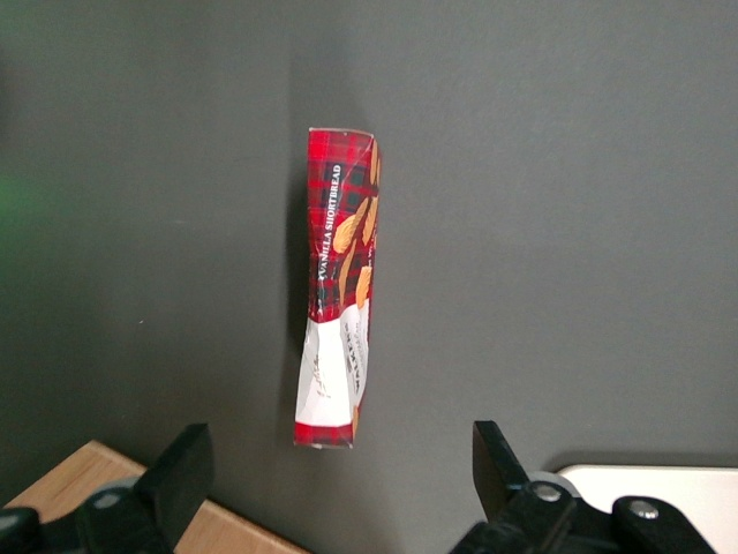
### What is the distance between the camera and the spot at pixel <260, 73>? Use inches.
Estimated at 14.6 inches.

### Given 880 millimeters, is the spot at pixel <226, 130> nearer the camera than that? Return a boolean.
true

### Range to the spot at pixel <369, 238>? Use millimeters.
Maybe 359 millimeters.

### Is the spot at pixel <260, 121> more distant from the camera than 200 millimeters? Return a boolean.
true

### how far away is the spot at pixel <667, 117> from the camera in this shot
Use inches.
That's 14.4 inches.

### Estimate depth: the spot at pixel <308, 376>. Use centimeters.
Looks like 29.3 centimeters.

